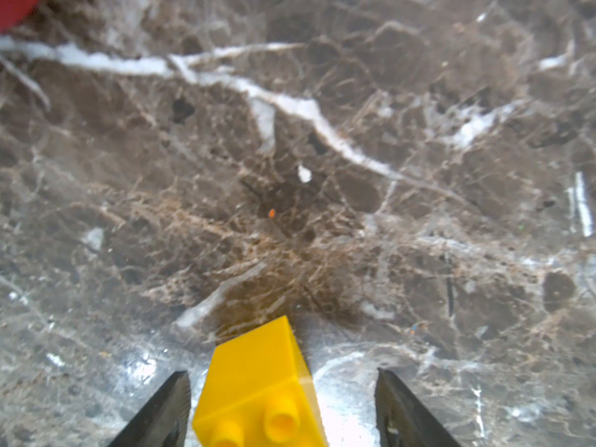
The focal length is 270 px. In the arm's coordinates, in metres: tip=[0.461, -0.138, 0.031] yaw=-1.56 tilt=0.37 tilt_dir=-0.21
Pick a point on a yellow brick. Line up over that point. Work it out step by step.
Yellow brick: at (265, 418)
Spot straight below the gripper: (281, 387)
Offset right in the picture ≈ -0.007 m
Offset up in the picture ≈ 0.009 m (measured in the arm's xy plane; from this camera angle, the point appears below the landing spot)
Picture right, in the arm's axes = (cos(yaw), sin(yaw)) = (cos(-1.56), sin(-1.56)) = (0.011, -1.000)
Picture up, in the arm's axes = (-sin(yaw), cos(yaw)) = (1.000, 0.011)
Move = offset right * picture right + offset up * picture up = -0.007 * (0.011, -1.000) + 0.009 * (1.000, 0.011) = (0.009, 0.007) m
New position = tip + move = (0.461, -0.138) + (0.009, 0.007) = (0.470, -0.131) m
Distance to move = sqrt(0.009^2 + 0.007^2) = 0.011 m
Lined up before the move (within 0.02 m)? 0.011 < 0.02, so yes
